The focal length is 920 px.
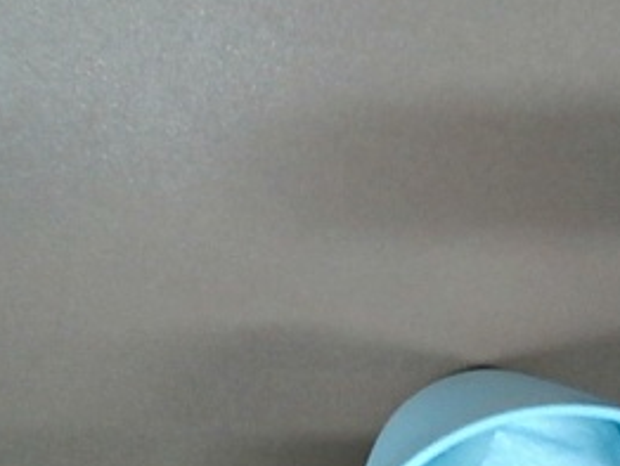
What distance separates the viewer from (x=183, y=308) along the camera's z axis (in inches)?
8.74

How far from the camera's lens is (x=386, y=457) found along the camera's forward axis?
0.168 m

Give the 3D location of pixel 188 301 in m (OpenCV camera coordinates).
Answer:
(-0.029, 0.017, 0.222)

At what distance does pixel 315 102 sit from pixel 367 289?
0.147ft

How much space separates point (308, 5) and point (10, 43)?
0.069m

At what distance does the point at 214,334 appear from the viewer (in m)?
0.222

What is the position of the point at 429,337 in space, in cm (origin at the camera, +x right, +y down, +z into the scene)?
(2.9, 2.5, 21.6)

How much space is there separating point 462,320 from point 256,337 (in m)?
0.049

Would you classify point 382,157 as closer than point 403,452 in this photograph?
No

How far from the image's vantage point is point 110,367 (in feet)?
0.743

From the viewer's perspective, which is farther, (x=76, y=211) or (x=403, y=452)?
(x=76, y=211)

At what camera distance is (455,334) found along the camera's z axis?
215mm

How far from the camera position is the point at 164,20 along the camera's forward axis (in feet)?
0.699

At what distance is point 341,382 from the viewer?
0.220 m

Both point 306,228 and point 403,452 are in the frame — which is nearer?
point 403,452

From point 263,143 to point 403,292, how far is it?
47 millimetres

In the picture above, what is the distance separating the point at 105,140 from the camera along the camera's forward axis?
21.9 centimetres

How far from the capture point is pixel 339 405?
0.221 m

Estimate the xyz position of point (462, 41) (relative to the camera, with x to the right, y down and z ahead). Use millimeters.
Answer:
(34, -43, 206)

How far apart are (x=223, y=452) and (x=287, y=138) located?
79 mm

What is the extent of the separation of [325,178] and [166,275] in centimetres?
4.4
